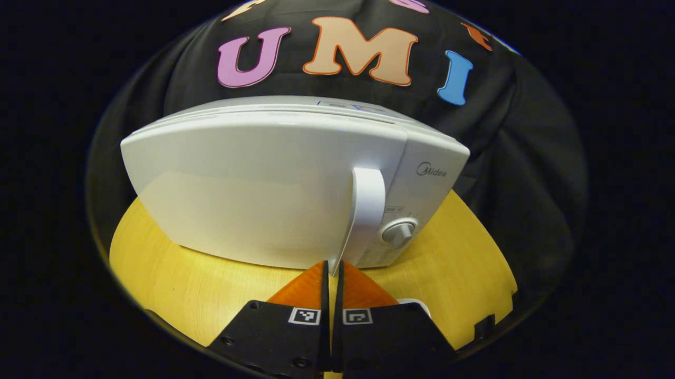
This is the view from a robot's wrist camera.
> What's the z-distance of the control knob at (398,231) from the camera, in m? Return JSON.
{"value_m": 0.158}
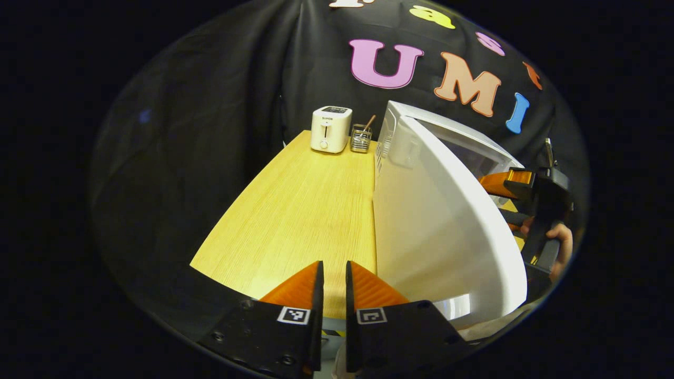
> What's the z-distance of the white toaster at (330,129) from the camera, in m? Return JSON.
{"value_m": 0.543}
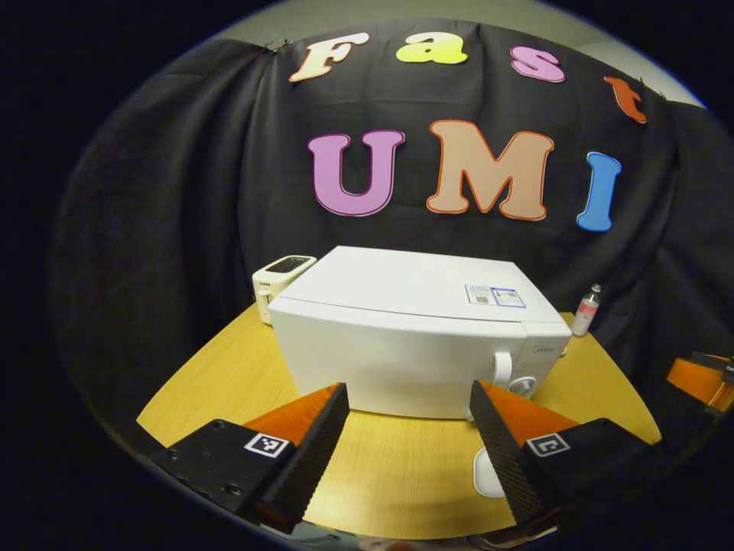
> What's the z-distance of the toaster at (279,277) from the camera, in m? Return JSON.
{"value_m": 0.619}
